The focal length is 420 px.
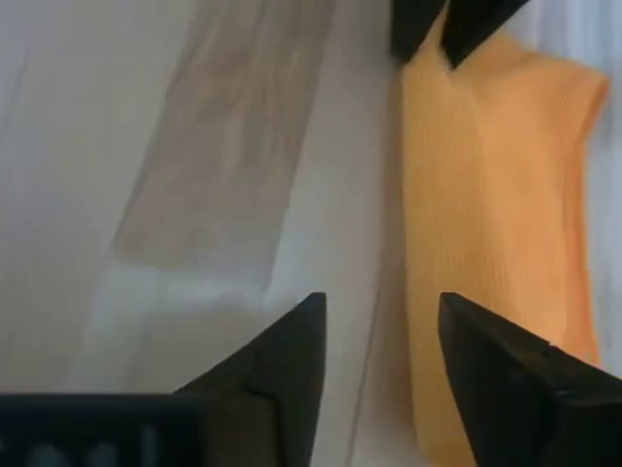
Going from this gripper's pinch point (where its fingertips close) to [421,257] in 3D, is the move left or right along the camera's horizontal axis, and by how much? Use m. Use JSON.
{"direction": "right", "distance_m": 0.023}

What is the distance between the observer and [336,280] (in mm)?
148

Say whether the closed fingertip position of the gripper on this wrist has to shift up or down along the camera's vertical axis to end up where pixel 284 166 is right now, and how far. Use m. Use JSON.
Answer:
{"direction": "up", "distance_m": 0.042}

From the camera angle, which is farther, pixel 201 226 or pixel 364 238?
pixel 364 238

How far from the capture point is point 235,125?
0.456ft

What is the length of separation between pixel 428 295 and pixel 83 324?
109mm

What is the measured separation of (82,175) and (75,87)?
0.081 ft

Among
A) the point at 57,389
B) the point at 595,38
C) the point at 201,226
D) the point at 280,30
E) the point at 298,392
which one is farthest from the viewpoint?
the point at 595,38

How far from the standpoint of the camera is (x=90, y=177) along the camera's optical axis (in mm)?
117

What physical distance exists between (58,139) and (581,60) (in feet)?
0.99

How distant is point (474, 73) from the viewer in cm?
19.6

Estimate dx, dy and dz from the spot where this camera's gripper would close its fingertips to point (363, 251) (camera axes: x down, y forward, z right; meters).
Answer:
(-0.013, 0.047, 0.001)

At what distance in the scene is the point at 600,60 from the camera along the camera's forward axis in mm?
280

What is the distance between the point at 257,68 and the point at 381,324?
101 mm

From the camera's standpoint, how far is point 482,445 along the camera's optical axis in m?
0.08

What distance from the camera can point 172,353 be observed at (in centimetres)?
12.0

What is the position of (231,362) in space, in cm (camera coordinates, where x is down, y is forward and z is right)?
(2.1, 6.9, -1.3)

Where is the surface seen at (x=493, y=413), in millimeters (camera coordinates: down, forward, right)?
(33, 74, 33)

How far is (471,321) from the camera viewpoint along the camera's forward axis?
0.08m

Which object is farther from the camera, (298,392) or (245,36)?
(245,36)

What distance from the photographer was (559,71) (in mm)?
219

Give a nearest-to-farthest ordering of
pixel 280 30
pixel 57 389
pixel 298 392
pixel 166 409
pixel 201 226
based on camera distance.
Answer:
pixel 166 409
pixel 298 392
pixel 57 389
pixel 201 226
pixel 280 30

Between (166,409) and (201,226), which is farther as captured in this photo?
(201,226)

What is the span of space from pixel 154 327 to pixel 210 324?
0.01m

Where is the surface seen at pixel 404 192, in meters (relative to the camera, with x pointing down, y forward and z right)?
(-0.016, 0.166, 0.038)

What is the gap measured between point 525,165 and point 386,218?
89mm

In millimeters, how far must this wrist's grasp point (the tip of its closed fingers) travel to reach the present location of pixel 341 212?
53
